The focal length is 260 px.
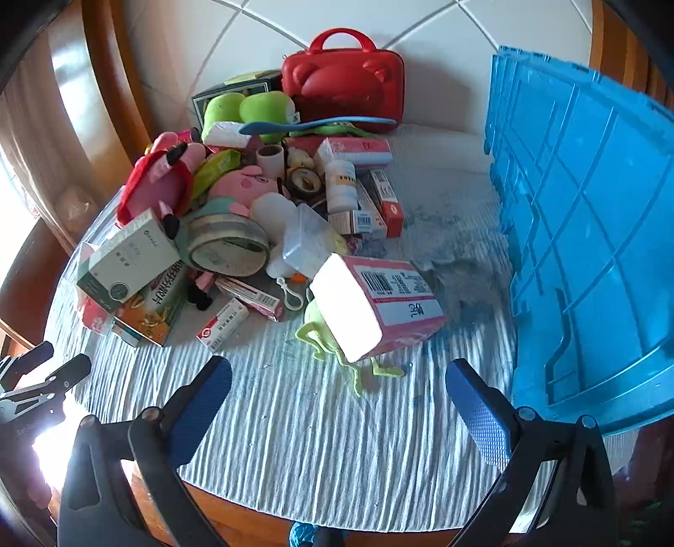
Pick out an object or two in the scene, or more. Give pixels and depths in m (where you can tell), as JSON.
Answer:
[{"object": "pink pig plush", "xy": [244, 185], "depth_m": 0.336}, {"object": "blue container", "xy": [590, 236]}, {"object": "pink-labelled white box", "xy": [380, 311], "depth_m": 0.194}, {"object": "small green plush", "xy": [324, 337], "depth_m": 0.241}, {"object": "red case", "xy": [343, 79], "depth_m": 0.445}, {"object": "white bottle", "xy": [341, 181], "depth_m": 0.341}]

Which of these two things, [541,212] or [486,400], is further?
[541,212]

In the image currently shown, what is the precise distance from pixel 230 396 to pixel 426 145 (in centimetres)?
65.2

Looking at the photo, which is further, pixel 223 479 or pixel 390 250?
pixel 390 250

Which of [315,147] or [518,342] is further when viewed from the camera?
[315,147]

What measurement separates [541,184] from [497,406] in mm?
204

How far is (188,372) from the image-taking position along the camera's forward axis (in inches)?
10.63

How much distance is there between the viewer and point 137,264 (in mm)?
247

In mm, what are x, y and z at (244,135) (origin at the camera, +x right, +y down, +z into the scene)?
(-149, -242, 349)

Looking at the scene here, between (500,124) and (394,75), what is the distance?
300 mm

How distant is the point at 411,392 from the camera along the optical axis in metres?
0.247

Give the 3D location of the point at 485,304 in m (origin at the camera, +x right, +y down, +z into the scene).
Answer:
(0.193, 0.025, 0.297)

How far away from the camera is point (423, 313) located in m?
0.231

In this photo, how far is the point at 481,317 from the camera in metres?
0.286

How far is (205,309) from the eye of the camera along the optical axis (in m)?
0.319

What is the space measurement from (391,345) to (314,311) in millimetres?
82

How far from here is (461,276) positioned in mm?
324

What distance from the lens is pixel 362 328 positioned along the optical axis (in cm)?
19.0
